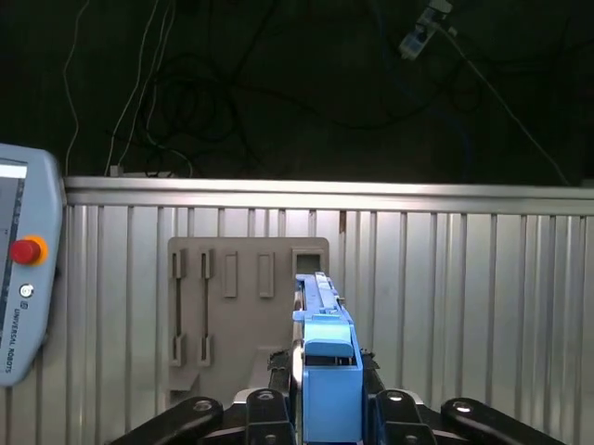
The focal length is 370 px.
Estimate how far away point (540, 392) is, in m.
0.482
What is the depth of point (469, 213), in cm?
48.1
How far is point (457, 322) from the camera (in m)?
0.482
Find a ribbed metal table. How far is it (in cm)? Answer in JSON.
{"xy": [463, 307], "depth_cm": 48.2}
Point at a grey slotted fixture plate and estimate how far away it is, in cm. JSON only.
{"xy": [232, 307], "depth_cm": 47.3}
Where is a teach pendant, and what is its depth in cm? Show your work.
Position in the image: (37, 307)
Edges: (32, 148), (32, 362)
Size in pixels = 362 - 148 = 214 px
Actual size ≈ 26.3 cm
Distance from the camera = focal length · actual size / size in pixels = 370 · 26.3 / 214 = 45.5 cm
